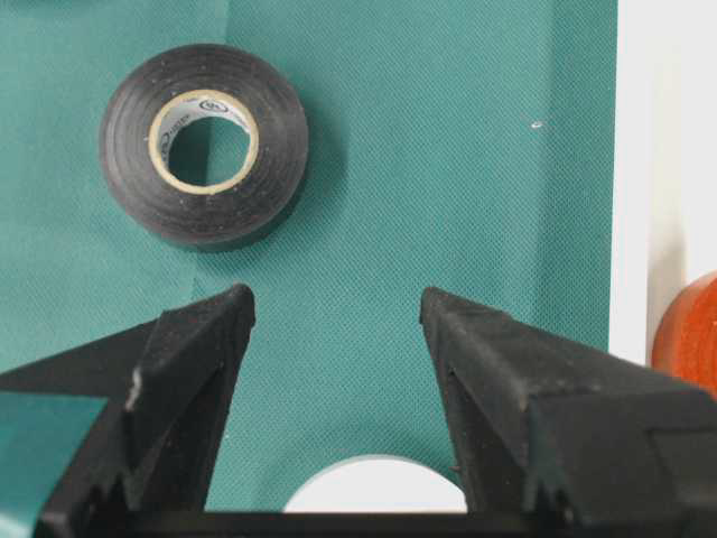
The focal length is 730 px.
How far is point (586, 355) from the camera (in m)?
0.107
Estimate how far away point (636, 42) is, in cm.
23.0
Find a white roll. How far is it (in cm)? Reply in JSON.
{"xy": [375, 488], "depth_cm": 23.0}
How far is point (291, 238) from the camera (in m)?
0.259
